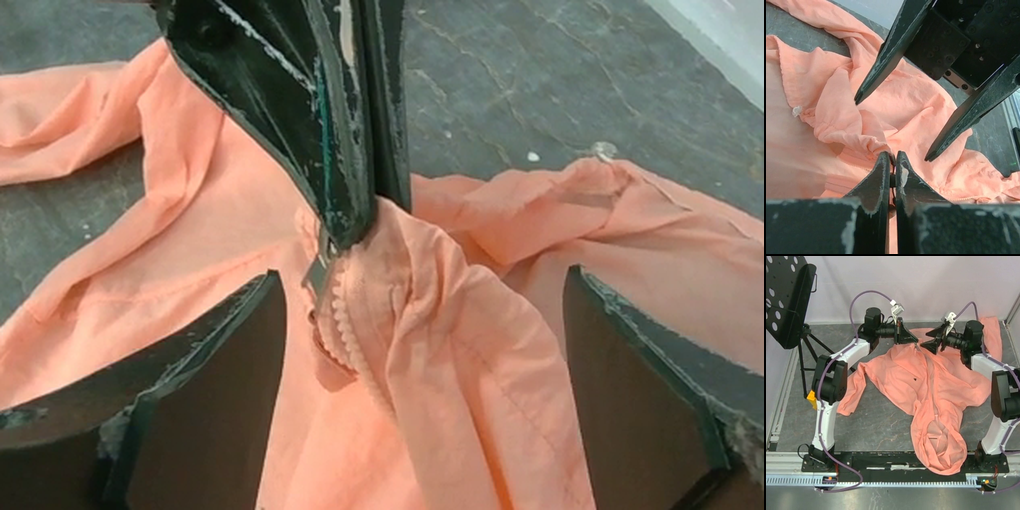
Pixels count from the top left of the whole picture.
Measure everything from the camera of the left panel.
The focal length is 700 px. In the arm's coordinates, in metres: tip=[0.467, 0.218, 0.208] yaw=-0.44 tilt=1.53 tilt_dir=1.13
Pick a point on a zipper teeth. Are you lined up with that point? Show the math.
Zipper teeth: at (342, 326)
Where the gripper would land, going straight down: (424, 328)
Offset right in the image: about -0.021 m
Offset up in the image: about 0.005 m
Image right, in the arm's axes = (cos(yaw), sin(yaw)) = (cos(-0.44), sin(-0.44)) = (0.905, -0.426)
Image up, in the arm's axes = (-sin(yaw), cos(yaw)) = (0.426, 0.905)
Move = offset right * image right + offset up * image up = -0.021 * (0.905, -0.426) + 0.005 * (0.426, 0.905) = (-0.017, 0.013) m
New position = tip + move = (0.467, 0.218) + (-0.017, 0.013) = (0.450, 0.231) m
Distance to move = sqrt((-0.017)^2 + 0.013^2) = 0.021 m
Lined up (within 0.02 m)? 0.021 >= 0.02, so no
